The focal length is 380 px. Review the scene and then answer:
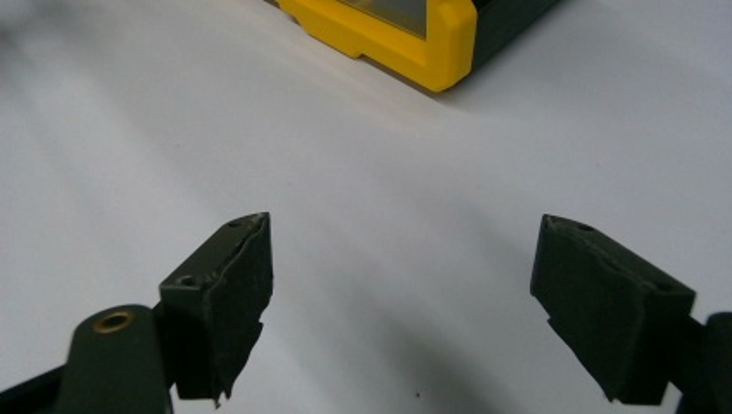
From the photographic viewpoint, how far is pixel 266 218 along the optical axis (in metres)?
0.094

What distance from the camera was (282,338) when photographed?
0.504 feet

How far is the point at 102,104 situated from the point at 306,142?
162 mm

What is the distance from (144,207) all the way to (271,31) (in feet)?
0.501

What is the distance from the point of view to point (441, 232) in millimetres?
167

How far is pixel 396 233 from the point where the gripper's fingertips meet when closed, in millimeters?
58

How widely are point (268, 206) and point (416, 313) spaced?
9.1 cm

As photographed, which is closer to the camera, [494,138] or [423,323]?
[423,323]

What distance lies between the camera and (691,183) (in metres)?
0.159

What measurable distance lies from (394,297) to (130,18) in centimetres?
33.4

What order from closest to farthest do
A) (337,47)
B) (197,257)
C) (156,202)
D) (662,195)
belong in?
(197,257) < (662,195) < (156,202) < (337,47)

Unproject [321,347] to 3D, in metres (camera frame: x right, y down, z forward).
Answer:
(-0.017, 0.056, 0.150)

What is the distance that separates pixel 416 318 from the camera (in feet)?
0.490

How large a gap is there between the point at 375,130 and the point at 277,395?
135 mm

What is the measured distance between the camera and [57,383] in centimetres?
5.8

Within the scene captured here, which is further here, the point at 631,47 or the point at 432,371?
the point at 631,47

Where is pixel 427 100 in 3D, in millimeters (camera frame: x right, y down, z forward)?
(34, -59, 209)

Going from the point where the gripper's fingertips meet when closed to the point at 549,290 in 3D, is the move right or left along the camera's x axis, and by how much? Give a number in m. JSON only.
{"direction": "right", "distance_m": 0.035}

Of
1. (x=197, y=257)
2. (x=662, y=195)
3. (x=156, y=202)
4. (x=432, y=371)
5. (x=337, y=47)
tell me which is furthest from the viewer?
(x=337, y=47)

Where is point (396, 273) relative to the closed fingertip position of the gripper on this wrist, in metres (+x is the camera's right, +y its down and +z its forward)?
(0.004, 0.022, 0.048)

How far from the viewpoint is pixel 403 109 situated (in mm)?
209

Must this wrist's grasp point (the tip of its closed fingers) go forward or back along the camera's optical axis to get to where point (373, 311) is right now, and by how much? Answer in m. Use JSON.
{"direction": "forward", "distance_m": 0.041}

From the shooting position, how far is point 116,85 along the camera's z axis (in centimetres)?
26.9

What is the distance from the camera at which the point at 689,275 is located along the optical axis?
0.140m

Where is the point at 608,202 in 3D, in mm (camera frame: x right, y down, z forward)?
(105, -2, 161)

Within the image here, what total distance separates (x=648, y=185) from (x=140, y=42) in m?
0.351

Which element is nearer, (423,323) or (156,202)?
(423,323)
